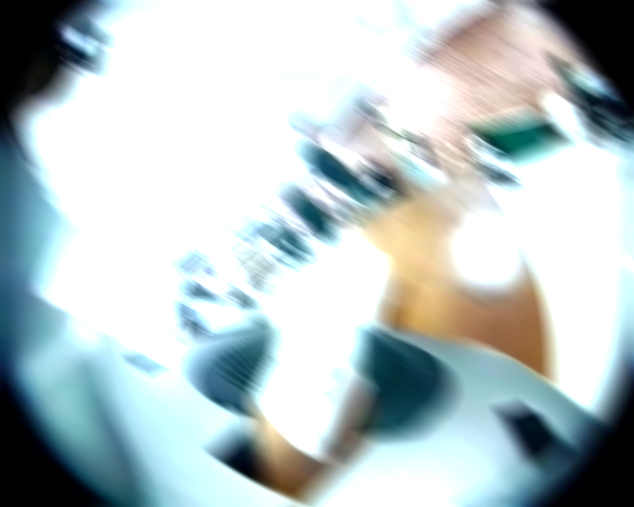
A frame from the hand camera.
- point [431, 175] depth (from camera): 7.6 ft
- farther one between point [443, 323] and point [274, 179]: Point [274, 179]
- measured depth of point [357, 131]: 9.2 ft
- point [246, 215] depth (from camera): 13.7 ft
